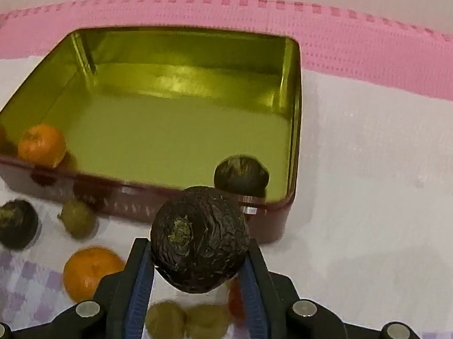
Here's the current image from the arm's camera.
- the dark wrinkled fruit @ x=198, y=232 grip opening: 1.4 inches.
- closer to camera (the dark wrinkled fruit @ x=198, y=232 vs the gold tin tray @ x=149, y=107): The dark wrinkled fruit.
